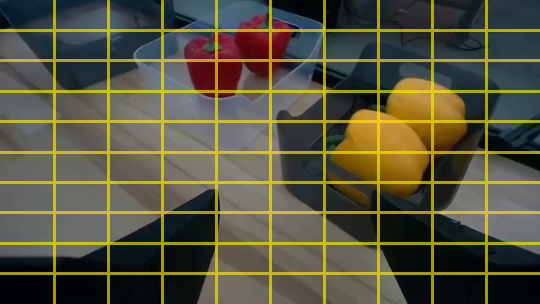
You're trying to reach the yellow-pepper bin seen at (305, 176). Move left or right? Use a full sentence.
Relative to my fingers, the yellow-pepper bin seen at (305, 176) is on my right.
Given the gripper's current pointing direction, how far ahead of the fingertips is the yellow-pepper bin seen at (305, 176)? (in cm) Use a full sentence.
The forward offset of the yellow-pepper bin seen at (305, 176) from the gripper's fingertips along the gripper's pointing direction is 11.1 cm.
